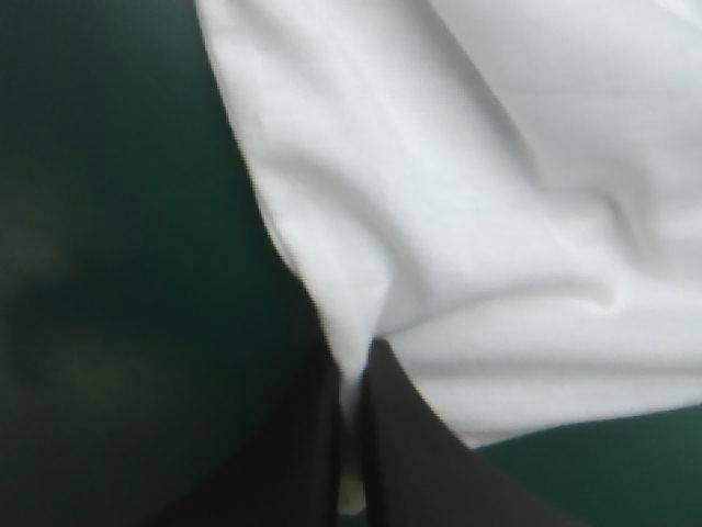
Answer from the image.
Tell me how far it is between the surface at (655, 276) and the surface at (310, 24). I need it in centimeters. 9.0 centimeters
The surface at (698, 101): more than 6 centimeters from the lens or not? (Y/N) Y
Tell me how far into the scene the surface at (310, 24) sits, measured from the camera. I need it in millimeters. 93 millimeters
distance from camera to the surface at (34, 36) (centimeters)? 9.0 centimeters
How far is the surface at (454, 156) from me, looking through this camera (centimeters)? 10.6 centimeters
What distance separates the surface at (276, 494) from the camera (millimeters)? 64 millimeters
